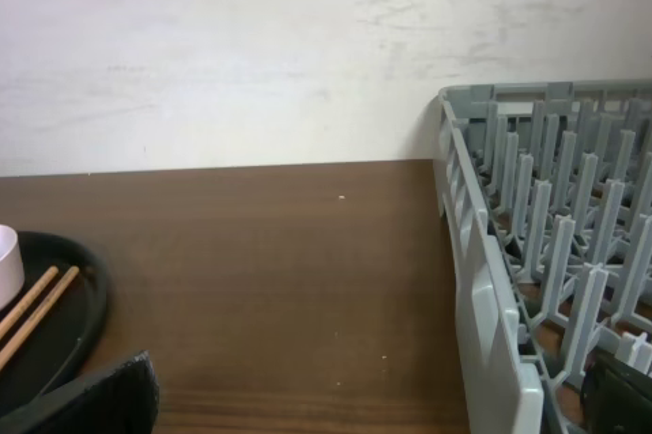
The round black tray near (48, 358) sits 341 millimetres from the gripper's fingertips.
